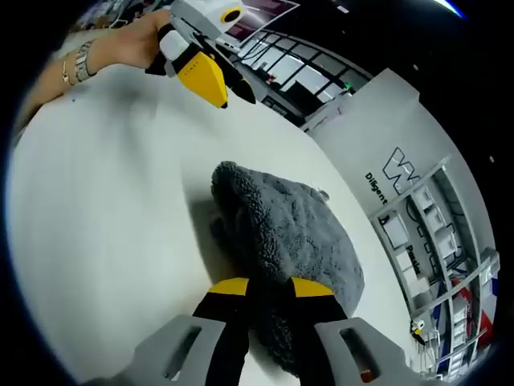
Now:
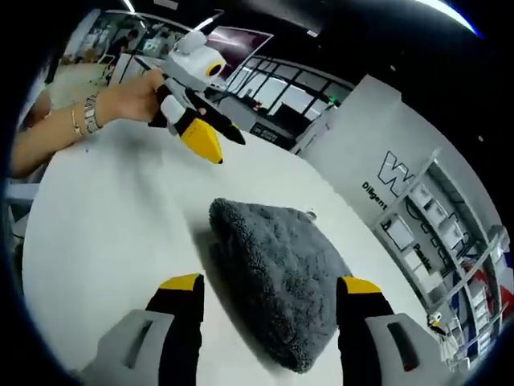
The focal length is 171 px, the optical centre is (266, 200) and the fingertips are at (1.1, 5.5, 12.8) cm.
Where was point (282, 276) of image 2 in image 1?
[294, 271]
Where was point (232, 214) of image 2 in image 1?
[244, 184]
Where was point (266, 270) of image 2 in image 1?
[280, 264]
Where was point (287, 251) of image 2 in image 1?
[302, 239]
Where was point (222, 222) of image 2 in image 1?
[230, 192]
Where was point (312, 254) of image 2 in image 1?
[328, 243]
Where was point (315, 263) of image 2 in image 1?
[329, 254]
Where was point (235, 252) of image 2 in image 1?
[242, 231]
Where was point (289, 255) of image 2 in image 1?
[304, 244]
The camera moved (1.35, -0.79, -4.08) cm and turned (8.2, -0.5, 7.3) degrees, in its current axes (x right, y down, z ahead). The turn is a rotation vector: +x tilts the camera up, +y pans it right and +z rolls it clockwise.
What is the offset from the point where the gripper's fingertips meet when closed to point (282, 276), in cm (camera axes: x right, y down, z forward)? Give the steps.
Match in image 1: (294, 271)
Lens distortion: small
Without the rotation = (294, 271) rotated by (-8.2, 0.5, -7.3) degrees = (309, 297)
Disparity in x = 309 - 282 = 27 px
Pixels from centre = 309 - 266 = 43 px
Depth = (focal length * move right - pixels from centre * move ahead) / disparity = (171 * 1.35 - 43 * (-4.08)) / 27 = (230.85 - (-175.44)) / 27 = 406.29 / 27 = 15.0 cm
Right of the camera ≈ 1.5 cm
Down from the camera ≈ 7.2 cm
From the fingertips = (right, down, depth) - fingertips = (1.5, 7.2, 15.0) - (1.1, 5.5, 12.8) = (0.4, 1.7, 2.2) cm
Between the fingers? no
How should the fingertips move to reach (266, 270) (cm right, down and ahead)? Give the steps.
Match in image 1: (280, 264)
Lens distortion: small
Without the rotation = (280, 264) rotated by (-8.2, 0.5, -7.3) degrees = (293, 291)
Disparity in x = 293 - 266 = 27 px
Pixels from centre = 293 - 266 = 27 px
Depth = (focal length * move right - pixels from centre * move ahead) / disparity = (171 * 1.35 - 27 * (-4.08)) / 27 = (230.85 - (-110.16)) / 27 = 341.01 / 27 = 12.6 cm
Right of the camera ≈ 0.0 cm
Down from the camera ≈ 5.5 cm
From the fingertips = (right, down, depth) - fingertips = (0.0, 5.5, 12.6) - (1.1, 5.5, 12.8) = (-1.1, 0.0, -0.2) cm
Between the fingers? yes
